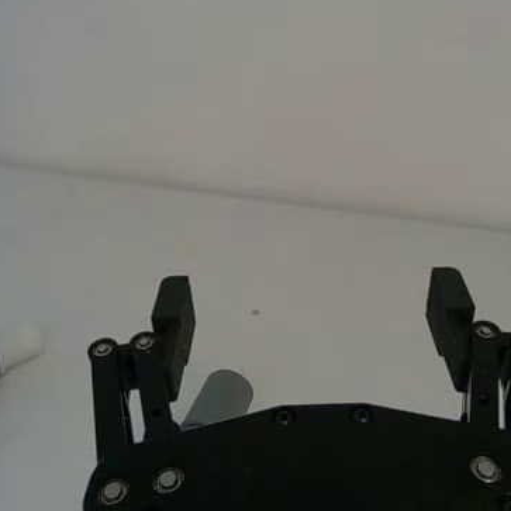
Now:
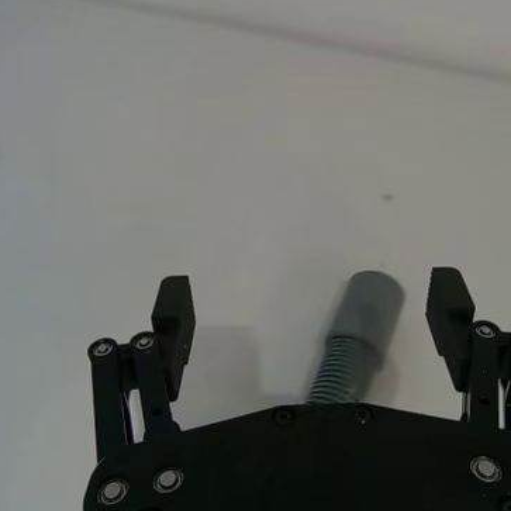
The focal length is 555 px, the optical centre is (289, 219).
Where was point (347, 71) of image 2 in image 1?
[217, 205]
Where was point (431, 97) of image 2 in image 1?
[286, 223]
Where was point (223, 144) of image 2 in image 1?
[101, 270]
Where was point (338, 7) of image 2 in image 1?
[209, 155]
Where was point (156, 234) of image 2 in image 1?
[32, 349]
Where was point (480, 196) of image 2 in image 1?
[321, 299]
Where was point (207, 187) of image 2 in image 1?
[83, 307]
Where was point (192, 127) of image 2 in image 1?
[75, 257]
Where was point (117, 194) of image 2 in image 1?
out of view
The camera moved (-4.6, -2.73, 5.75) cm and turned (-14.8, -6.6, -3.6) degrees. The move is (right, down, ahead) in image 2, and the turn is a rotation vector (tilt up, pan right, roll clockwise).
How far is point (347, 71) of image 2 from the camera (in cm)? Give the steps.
In image 1: (217, 205)
Lens distortion: small
Corrected for the turn = (217, 205) rotated by (14.8, 6.6, 3.6) degrees = (286, 55)
Parallax in x = 286 - 347 = -61 px
Pixels from centre = 286 - 289 = -3 px
Depth = (focal length * move right - pixels from centre * move ahead) / parallax = (555 * (-4.6) - (-3) * 5.75) / (-61) = (-2553 - (-17.25)) / (-61) = -2535.75 / (-61) = 41.6 cm
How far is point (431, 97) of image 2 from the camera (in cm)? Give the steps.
In image 1: (286, 223)
Lens distortion: small
Corrected for the turn = (286, 223) rotated by (14.8, 6.6, 3.6) degrees = (356, 78)
Parallax in x = 356 - 431 = -75 px
Pixels from centre = 356 - 289 = 67 px
Depth = (focal length * move right - pixels from centre * move ahead) / parallax = (555 * (-4.6) - 67 * 5.75) / (-75) = (-2553 - 385.25) / (-75) = -2938.25 / (-75) = 39.2 cm
